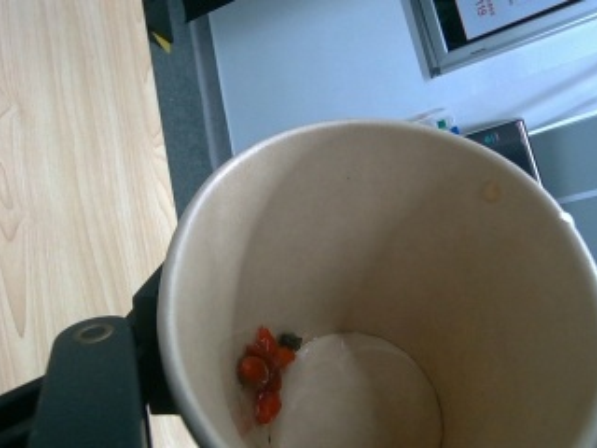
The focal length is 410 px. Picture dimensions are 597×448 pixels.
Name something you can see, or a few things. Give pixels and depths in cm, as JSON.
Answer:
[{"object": "cup", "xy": [387, 299], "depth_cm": 13.0}]

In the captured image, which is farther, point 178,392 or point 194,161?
point 194,161

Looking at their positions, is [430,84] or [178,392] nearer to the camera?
[178,392]

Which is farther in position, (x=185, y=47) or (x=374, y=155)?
(x=185, y=47)

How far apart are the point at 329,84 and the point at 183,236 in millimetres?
1557

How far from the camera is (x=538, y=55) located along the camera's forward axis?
48.63 inches

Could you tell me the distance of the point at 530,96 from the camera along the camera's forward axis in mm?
1420

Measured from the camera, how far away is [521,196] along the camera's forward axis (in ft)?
0.266

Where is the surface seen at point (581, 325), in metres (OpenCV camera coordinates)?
(0.049, 0.017, 0.066)

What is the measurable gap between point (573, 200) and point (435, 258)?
2137 mm

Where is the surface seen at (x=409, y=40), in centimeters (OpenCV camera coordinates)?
(39.3, -65.0, 140.4)

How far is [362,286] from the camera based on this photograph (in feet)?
0.427

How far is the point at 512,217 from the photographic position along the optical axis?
0.273 feet

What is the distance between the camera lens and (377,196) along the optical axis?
0.340 ft

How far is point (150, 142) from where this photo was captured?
1.588 ft

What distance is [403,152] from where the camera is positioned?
0.093 metres

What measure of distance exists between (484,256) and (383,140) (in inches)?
1.39

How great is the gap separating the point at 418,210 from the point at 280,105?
1.592 metres
